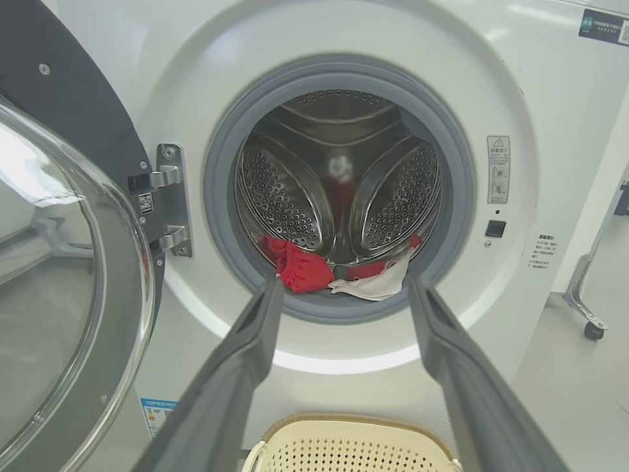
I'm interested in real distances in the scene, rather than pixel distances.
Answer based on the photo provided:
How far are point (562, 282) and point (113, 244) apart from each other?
123.7 cm

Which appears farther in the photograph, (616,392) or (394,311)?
(616,392)

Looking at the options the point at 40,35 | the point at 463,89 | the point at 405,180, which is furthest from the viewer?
the point at 405,180

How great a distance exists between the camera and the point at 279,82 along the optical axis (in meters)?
0.34

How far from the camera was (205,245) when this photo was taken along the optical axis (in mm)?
415

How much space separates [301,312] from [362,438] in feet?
0.75

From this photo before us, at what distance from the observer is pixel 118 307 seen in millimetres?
282

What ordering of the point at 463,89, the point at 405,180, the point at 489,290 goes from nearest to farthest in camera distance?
the point at 463,89, the point at 489,290, the point at 405,180

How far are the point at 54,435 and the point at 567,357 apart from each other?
1.08 m

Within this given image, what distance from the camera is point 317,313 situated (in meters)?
0.43

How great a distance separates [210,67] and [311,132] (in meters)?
0.30

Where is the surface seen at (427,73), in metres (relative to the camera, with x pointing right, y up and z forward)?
(0.115, 0.165, 0.322)

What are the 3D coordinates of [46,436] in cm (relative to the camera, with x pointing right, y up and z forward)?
(-20.3, -15.2, 24.1)

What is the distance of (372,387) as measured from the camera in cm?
45.3

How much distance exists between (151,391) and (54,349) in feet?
0.90

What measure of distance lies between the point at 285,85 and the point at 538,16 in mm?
247

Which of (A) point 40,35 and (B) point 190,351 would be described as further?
(B) point 190,351

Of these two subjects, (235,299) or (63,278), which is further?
(235,299)

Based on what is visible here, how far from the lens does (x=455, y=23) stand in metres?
0.29

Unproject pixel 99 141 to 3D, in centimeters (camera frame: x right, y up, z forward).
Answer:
(-17.3, 7.6, 27.1)

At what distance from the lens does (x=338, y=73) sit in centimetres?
32.6

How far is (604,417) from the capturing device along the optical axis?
2.042ft

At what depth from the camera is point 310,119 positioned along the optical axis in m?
0.60
